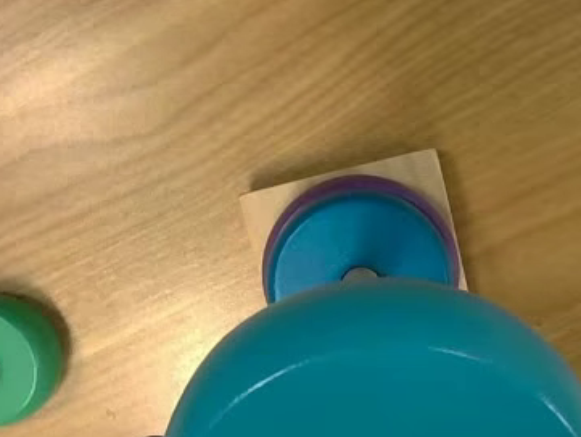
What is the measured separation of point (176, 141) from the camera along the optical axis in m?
0.283

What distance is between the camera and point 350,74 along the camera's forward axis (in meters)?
0.273

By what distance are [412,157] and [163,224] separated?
0.113 m

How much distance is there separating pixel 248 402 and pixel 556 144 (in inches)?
9.29

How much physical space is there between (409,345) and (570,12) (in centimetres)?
24.3

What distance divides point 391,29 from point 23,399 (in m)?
0.222

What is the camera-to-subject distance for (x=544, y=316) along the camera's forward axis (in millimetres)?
275

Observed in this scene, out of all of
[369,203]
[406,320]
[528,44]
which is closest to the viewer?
[406,320]

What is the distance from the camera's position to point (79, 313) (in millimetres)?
296

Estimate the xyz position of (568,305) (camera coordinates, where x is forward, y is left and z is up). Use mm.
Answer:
(273, -128, -40)

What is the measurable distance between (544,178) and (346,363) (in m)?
0.229

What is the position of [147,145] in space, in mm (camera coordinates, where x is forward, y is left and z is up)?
(285, 60, 31)

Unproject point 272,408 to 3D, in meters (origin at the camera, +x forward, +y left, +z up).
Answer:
(0.071, 0.002, -0.022)

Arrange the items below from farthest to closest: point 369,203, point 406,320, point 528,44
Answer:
1. point 528,44
2. point 369,203
3. point 406,320

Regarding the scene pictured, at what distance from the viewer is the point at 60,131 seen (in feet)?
0.944

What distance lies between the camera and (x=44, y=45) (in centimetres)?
28.4

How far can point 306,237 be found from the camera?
220mm

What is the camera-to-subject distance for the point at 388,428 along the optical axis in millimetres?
69

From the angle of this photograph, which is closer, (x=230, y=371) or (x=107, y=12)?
(x=230, y=371)

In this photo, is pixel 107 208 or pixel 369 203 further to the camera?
pixel 107 208

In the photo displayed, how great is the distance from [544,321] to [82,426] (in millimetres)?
219

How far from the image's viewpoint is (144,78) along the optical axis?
0.924 feet

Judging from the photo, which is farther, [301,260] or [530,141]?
[530,141]
